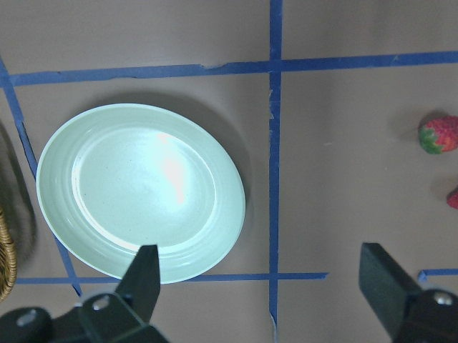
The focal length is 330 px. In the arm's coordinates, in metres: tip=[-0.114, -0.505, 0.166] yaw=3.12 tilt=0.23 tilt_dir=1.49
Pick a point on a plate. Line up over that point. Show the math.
Plate: at (132, 175)
Where the gripper would land: (252, 136)
Gap right in the picture ≈ -0.117 m
Gap up in the picture ≈ -0.038 m
Picture right, in the arm's axes = (cos(yaw), sin(yaw)) = (cos(3.12), sin(3.12)) = (-1.000, 0.022)
Picture up, in the arm's axes = (-sin(yaw), cos(yaw)) = (-0.022, -1.000)
Move = gap right · picture right + gap up · picture up = -0.117 · (-1.000, 0.022) + (-0.038) · (-0.022, -1.000) = (0.118, 0.035) m
Target = tip + move = (-0.114, -0.505) + (0.118, 0.035) = (0.004, -0.470) m
Distance to move = √(0.118² + 0.035²) = 0.123 m
Lined up before the move (within 0.02 m)? 0.123 ≥ 0.02, so no
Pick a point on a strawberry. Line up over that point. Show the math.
Strawberry: at (438, 133)
Where the gripper would land: (252, 136)
Gap right in the picture ≈ 0.155 m
Gap up in the picture ≈ 0.007 m
Picture right, in the arm's axes = (cos(yaw), sin(yaw)) = (cos(3.12), sin(3.12)) = (-1.000, 0.022)
Picture up, in the arm's axes = (-sin(yaw), cos(yaw)) = (-0.022, -1.000)
Move = gap right · picture right + gap up · picture up = 0.155 · (-1.000, 0.022) + 0.007 · (-0.022, -1.000) = (-0.155, -0.004) m
Target = tip + move = (-0.114, -0.505) + (-0.155, -0.004) = (-0.269, -0.509) m
Distance to move = √((-0.155)² + (-0.004)²) = 0.155 m
Lined up before the move (within 0.02 m)? 0.155 ≥ 0.02, so no
